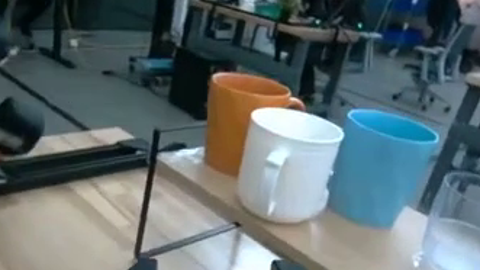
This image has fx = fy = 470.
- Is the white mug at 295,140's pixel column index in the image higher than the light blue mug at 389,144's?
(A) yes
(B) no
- B
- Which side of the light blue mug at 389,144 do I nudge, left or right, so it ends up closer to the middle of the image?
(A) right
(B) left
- A
